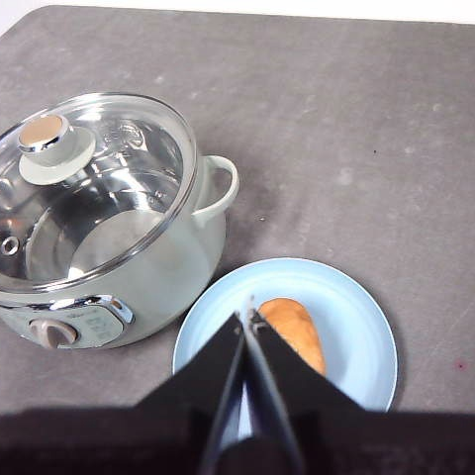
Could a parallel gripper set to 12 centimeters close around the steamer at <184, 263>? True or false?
false
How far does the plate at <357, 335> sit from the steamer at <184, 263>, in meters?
0.177 meters
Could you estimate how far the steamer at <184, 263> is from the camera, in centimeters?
41.2 centimeters
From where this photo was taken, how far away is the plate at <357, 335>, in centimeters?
42.3 centimeters
